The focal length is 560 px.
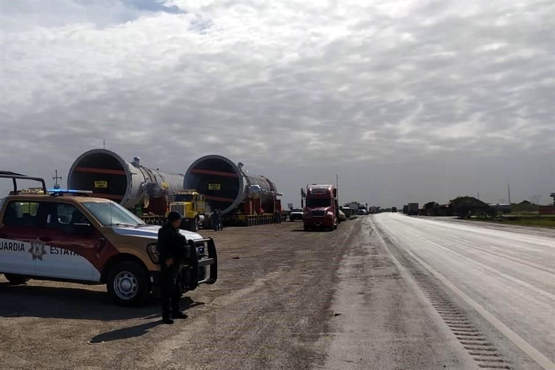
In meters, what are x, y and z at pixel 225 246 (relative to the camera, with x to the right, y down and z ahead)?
(-2.39, 2.81, 25.72)

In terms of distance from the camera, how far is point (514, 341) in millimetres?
6969

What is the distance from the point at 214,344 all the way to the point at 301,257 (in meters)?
13.0

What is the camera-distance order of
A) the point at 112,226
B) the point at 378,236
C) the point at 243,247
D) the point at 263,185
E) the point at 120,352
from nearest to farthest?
1. the point at 120,352
2. the point at 112,226
3. the point at 243,247
4. the point at 378,236
5. the point at 263,185

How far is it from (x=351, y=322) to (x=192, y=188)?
40.3 metres

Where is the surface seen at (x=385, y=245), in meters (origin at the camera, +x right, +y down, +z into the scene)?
(4.83, 2.72, 25.11)

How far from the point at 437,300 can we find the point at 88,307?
603 cm

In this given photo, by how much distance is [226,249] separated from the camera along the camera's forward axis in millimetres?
23875

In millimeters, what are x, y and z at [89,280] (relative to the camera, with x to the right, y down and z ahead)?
(-3180, 1622, 9547)

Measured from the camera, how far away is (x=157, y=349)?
21.7ft

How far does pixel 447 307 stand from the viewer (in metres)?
9.38

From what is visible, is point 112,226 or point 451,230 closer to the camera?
point 112,226

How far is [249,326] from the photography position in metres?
7.83

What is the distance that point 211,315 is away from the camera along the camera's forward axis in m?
8.73

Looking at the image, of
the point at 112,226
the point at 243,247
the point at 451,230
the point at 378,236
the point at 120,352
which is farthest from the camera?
the point at 451,230

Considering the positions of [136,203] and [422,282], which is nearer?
[422,282]

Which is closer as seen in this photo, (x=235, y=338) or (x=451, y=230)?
(x=235, y=338)

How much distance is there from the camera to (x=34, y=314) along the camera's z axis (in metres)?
8.71

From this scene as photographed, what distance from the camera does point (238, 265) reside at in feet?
55.4

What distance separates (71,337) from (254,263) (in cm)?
1044

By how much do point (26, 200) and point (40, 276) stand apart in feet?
4.67

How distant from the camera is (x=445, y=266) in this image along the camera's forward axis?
52.0 ft

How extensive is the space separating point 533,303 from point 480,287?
6.33 feet
